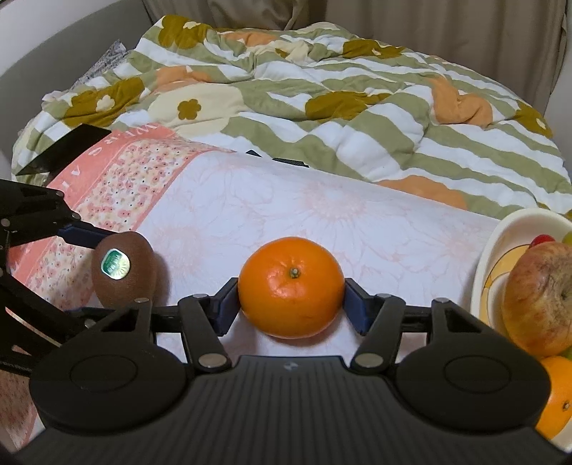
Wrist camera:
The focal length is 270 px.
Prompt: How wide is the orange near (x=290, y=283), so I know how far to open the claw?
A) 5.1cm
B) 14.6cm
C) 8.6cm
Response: A

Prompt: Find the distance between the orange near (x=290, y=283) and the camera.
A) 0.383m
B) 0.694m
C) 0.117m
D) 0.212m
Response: C

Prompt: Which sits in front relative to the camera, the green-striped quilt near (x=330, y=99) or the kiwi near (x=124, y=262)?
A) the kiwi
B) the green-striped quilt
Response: A

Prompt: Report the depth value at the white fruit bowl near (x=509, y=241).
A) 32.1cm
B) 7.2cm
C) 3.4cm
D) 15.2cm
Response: D

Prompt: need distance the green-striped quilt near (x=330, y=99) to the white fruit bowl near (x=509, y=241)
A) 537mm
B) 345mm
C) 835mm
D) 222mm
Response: A

